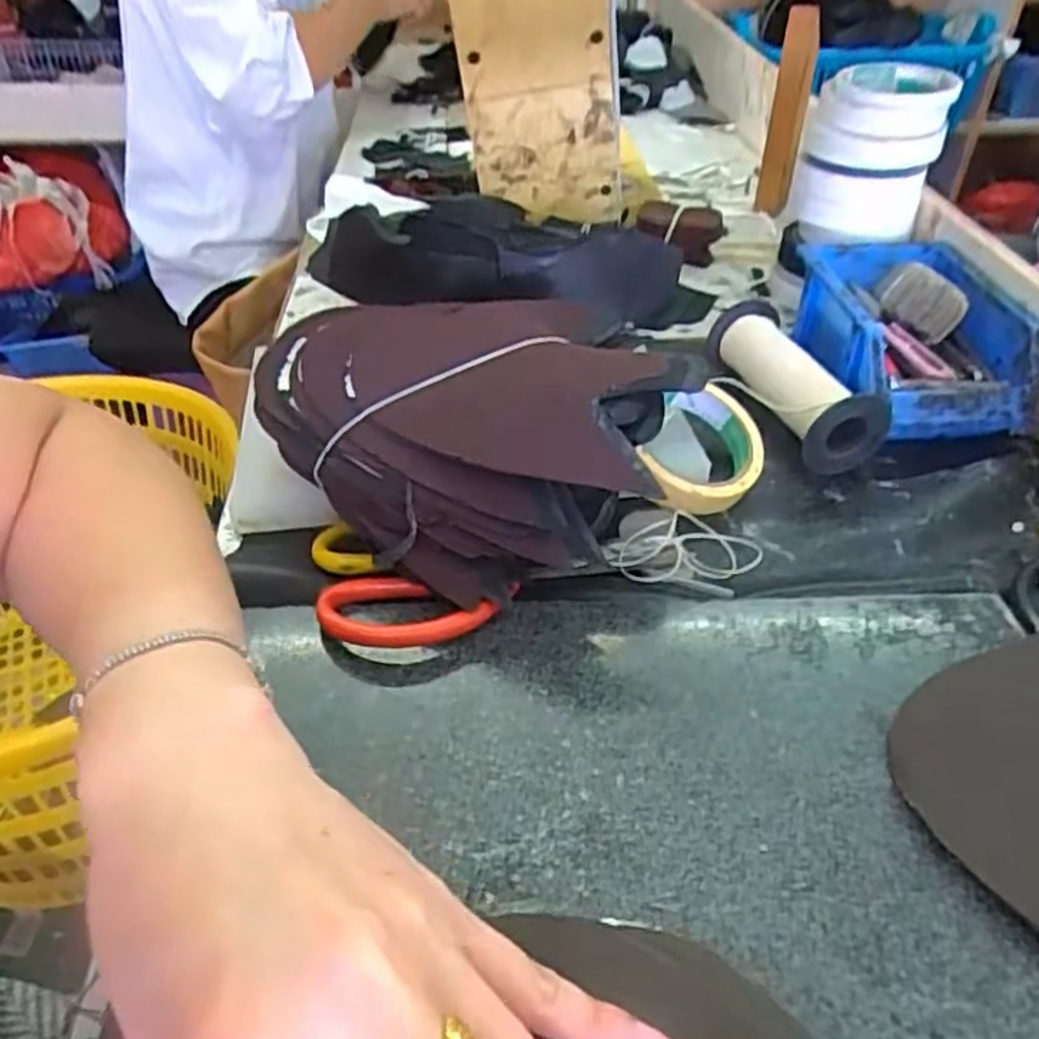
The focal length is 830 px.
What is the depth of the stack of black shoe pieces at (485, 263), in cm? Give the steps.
Opposite edges: (307, 263), (714, 299)
True size ≈ 34.5 cm
Apparent size = √((714 − 307)² + (299 − 263)²) = 409 px
Distance = focal length × true size / apparent size = 830 × 34.5 / 409 = 70.0 cm
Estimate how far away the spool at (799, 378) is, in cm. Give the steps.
Opposite edges: (711, 326), (872, 456)
True size ≈ 14.3 cm
Apparent size = √((872 − 711)² + (456 − 326)²) = 207 px
Distance = focal length × true size / apparent size = 830 × 14.3 / 207 = 57.3 cm
